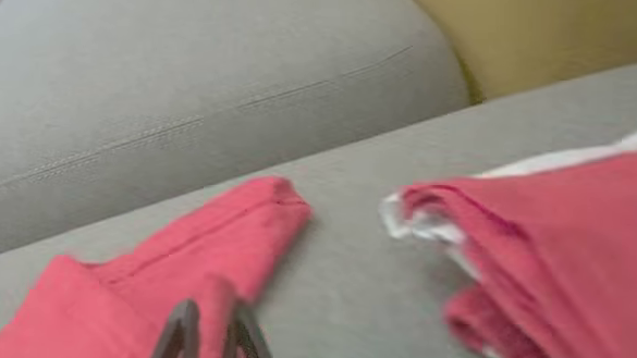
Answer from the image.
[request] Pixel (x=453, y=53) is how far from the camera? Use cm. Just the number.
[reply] 53.7
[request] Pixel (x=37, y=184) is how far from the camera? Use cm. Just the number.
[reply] 43.9
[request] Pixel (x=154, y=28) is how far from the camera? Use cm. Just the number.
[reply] 54.9
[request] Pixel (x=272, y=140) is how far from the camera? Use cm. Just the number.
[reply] 46.8
